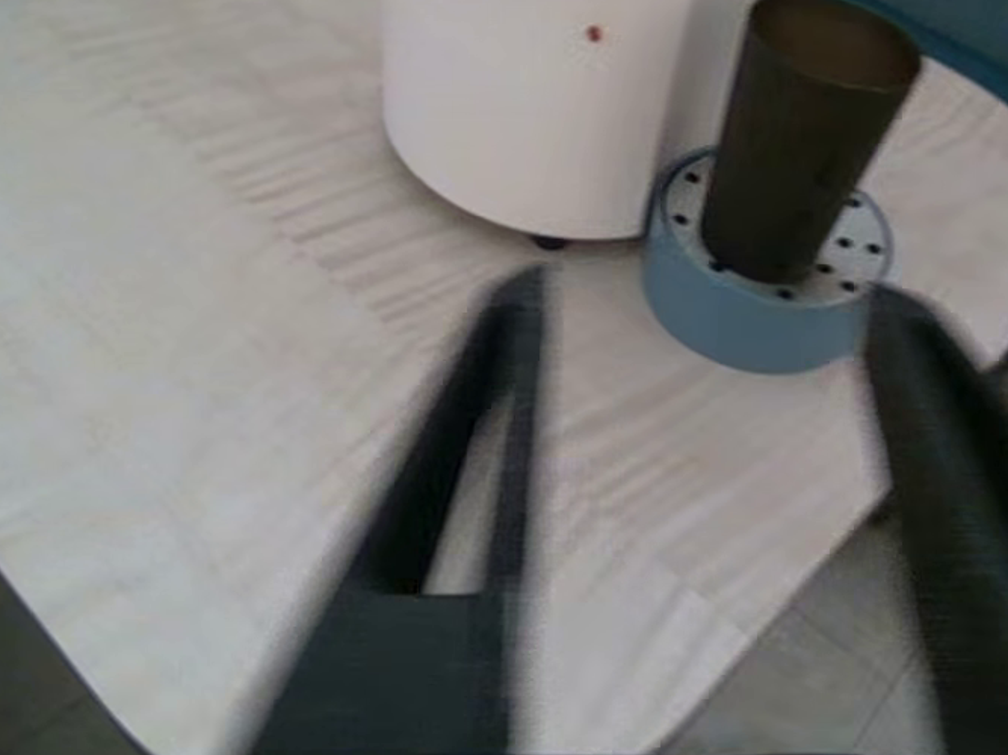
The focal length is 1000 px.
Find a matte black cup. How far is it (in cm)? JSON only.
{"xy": [844, 95], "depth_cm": 38.6}
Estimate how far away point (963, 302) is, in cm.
55.2
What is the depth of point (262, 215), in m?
0.52
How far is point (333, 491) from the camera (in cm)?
41.1
